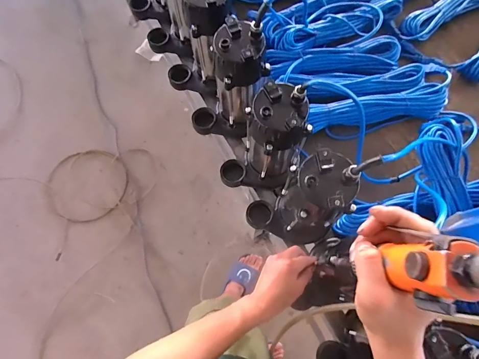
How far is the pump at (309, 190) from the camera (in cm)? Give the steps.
Edges: (256, 229), (345, 157)
True span ≈ 19.4 cm
Span in the image = √((345 − 256)² + (229 − 157)²) = 114 px
Focal length ≈ 300 px
Depth = focal length × true span ÷ span in the image = 300 × 19.4 ÷ 114 = 51.1 cm
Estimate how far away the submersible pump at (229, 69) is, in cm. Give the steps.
Edges: (253, 21), (222, 135)
True span ≈ 23.0 cm
Span in the image = √((253 − 222)² + (135 − 21)²) = 118 px
Depth = focal length × true span ÷ span in the image = 300 × 23.0 ÷ 118 = 58.5 cm
